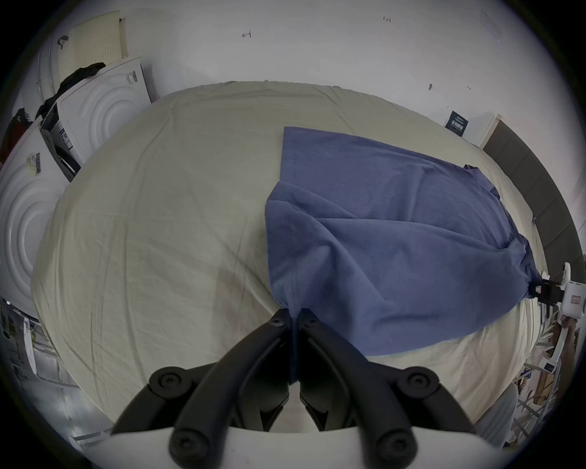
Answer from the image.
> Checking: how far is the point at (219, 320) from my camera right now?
13.4 cm
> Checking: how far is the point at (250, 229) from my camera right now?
18.1 cm
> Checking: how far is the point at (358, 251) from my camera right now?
17.4 cm
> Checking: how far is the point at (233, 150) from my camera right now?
25.0 cm
